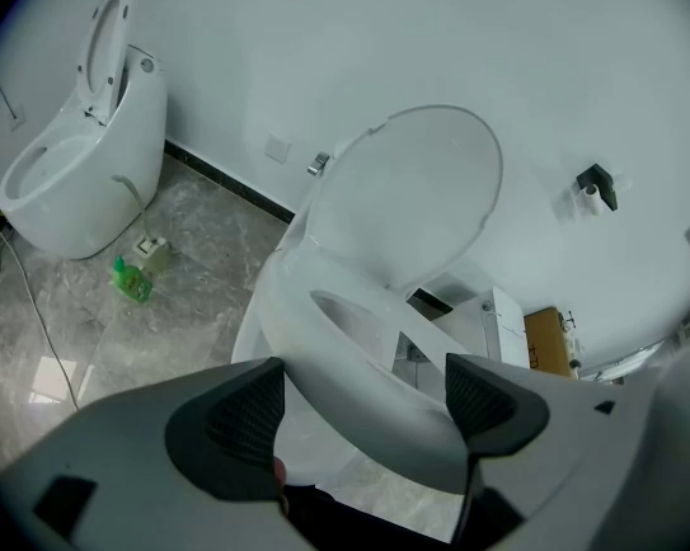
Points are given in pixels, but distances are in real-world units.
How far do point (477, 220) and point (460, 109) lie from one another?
0.22m

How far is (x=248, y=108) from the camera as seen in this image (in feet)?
1.70

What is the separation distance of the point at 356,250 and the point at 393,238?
93 millimetres

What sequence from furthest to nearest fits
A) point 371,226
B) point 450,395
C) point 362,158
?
point 371,226
point 362,158
point 450,395

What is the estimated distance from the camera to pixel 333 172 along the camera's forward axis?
0.32 metres

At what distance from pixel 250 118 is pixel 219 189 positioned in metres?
0.42

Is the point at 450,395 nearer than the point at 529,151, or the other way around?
the point at 450,395

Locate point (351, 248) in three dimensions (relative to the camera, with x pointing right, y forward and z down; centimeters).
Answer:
(1.4, 44.4, -6.4)

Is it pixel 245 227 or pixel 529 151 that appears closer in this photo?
pixel 529 151

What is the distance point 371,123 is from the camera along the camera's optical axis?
48.4 centimetres

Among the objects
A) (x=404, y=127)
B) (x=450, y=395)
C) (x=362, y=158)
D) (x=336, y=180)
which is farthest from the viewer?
(x=336, y=180)

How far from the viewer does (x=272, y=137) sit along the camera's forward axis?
59.4 centimetres

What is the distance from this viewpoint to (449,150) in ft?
0.86

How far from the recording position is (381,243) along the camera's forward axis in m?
0.42

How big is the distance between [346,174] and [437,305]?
3.656 ft

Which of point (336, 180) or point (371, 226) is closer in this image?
point (336, 180)

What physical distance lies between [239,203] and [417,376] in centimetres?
124.8

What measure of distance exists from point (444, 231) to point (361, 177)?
0.687 ft

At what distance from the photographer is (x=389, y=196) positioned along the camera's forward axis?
1.127 ft

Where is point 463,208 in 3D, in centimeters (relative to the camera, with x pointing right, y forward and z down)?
(23.6, 32.8, -13.3)

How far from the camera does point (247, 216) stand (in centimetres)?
84.8

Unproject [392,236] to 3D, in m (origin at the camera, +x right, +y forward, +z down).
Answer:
(0.103, 0.407, -0.085)

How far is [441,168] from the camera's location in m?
0.29
